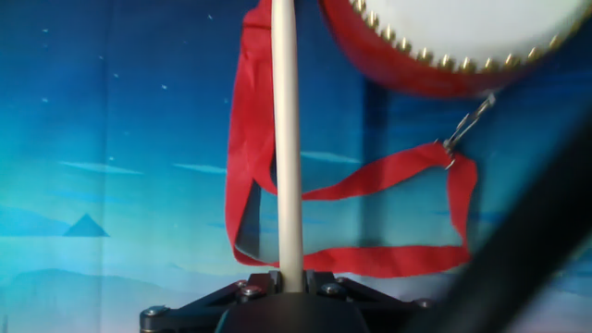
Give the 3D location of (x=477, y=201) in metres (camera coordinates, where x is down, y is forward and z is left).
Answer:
(0.031, 0.339, -0.144)

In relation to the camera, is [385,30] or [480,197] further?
[480,197]

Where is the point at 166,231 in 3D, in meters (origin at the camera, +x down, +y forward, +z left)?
(0.056, 0.342, 0.108)

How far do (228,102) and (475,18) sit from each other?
19.2 cm

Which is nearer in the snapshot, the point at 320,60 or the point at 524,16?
the point at 524,16

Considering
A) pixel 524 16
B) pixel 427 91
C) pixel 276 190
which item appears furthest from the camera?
pixel 276 190

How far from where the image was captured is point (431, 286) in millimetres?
339

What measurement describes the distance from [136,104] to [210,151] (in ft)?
0.234

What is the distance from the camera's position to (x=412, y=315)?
0.121 meters

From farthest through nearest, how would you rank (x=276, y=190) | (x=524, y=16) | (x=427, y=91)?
1. (x=276, y=190)
2. (x=427, y=91)
3. (x=524, y=16)

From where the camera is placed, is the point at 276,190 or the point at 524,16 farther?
the point at 276,190

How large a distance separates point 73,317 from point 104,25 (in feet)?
0.786

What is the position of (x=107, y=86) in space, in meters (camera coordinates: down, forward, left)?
(-0.062, 0.342, 0.156)

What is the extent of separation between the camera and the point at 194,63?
342mm

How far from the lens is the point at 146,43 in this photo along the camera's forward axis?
34.2 centimetres

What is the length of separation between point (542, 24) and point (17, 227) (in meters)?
0.403

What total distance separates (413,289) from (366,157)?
0.370 ft

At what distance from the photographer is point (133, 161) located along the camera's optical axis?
13.47 inches

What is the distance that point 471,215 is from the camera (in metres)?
0.339

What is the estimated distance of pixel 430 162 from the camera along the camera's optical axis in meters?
0.333

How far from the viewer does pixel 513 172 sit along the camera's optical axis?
0.339m

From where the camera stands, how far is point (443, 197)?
339mm

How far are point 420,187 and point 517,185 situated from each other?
0.255 ft
